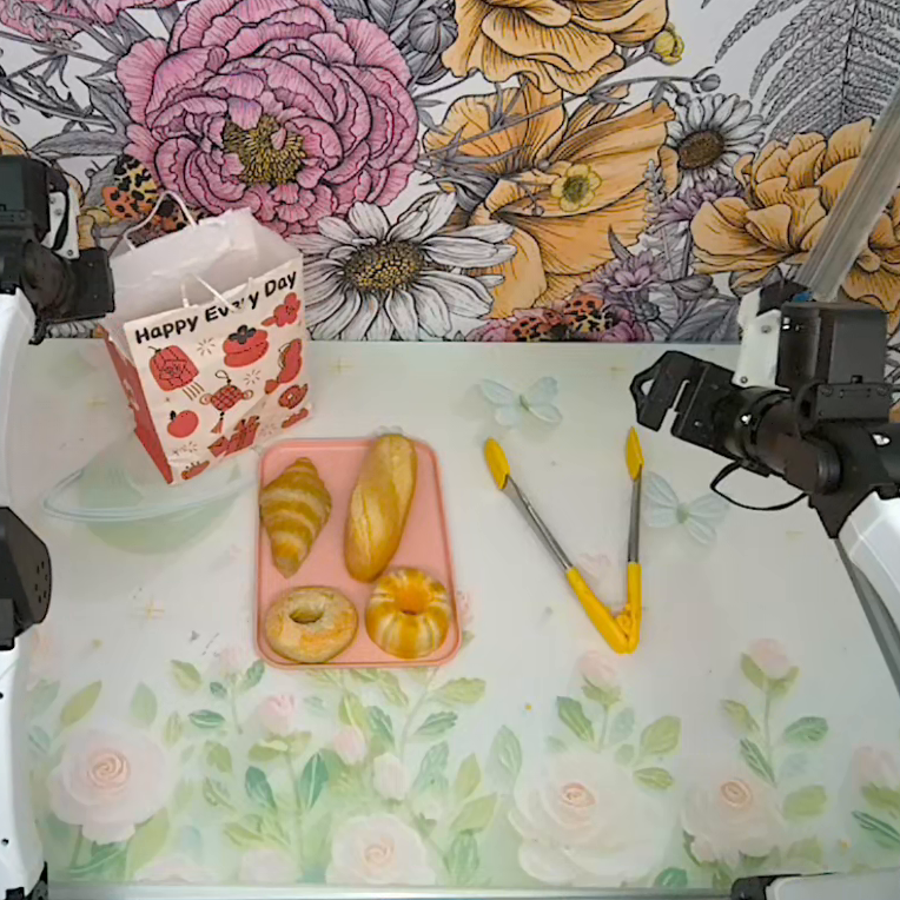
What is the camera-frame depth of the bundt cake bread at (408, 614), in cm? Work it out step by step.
Edges: (408, 566), (408, 662)
Actual span ≈ 10.0 cm
Apparent span = 662 − 566 = 96 px
Focal length ≈ 900 px
Depth = focal length × actual span / apparent span = 900 × 10.0 / 96 = 93.8 cm
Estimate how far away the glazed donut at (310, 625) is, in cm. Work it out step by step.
Edges: (263, 625), (356, 625)
Actual span ≈ 9.7 cm
Apparent span = 356 − 263 = 93 px
Depth = focal length × actual span / apparent span = 900 × 9.7 / 93 = 93.9 cm
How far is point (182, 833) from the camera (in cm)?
83.8
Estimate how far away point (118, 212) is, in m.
1.11
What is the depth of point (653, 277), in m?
1.20
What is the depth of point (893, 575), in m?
0.52
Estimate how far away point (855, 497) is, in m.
0.54
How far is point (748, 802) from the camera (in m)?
0.86
